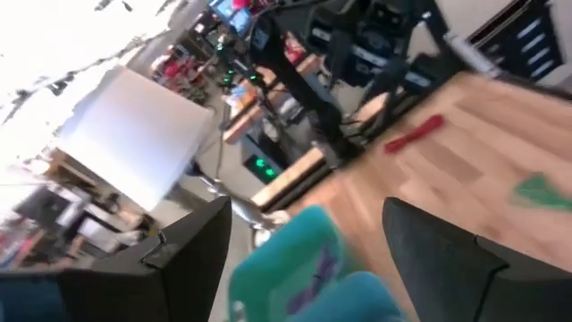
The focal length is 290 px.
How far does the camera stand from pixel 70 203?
370.7 cm

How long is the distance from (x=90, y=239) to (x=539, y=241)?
14.600 feet

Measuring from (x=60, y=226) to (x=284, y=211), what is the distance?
3.881 meters

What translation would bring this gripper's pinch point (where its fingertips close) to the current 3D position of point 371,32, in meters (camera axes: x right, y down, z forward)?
(0.105, -0.200, 0.287)

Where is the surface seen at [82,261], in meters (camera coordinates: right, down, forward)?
(-2.489, 1.187, 3.470)

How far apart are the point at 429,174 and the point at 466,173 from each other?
0.247ft

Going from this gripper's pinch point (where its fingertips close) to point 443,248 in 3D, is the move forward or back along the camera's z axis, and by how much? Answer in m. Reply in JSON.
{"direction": "back", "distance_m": 0.037}

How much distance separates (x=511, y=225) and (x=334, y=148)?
1.536ft

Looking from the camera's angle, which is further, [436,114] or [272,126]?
[272,126]

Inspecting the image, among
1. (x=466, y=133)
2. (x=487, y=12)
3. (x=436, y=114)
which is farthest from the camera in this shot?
(x=487, y=12)

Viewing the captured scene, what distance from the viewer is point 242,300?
0.633 m

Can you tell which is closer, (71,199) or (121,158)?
(121,158)

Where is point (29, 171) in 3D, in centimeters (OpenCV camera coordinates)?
(-331.1, 9.7, 367.0)

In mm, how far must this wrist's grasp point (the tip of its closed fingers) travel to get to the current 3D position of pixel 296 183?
835

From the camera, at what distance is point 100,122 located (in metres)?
0.517

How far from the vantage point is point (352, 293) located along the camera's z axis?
0.457 metres

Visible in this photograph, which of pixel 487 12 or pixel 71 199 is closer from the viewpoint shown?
pixel 487 12

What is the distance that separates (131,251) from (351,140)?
2.695ft

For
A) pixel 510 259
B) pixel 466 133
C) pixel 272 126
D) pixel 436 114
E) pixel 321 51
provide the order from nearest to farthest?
1. pixel 510 259
2. pixel 321 51
3. pixel 466 133
4. pixel 436 114
5. pixel 272 126

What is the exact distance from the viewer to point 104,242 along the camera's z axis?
3.781 metres

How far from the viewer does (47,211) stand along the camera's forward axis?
11.481 feet

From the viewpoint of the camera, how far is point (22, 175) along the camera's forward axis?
11.845 feet

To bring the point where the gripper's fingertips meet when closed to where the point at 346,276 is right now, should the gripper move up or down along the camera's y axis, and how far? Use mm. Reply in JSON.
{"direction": "down", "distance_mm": 159}

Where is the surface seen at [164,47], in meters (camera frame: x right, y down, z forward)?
(-2.283, -2.149, 5.333)

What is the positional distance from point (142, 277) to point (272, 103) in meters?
1.880

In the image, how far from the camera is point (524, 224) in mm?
452

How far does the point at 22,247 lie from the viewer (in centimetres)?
327.1
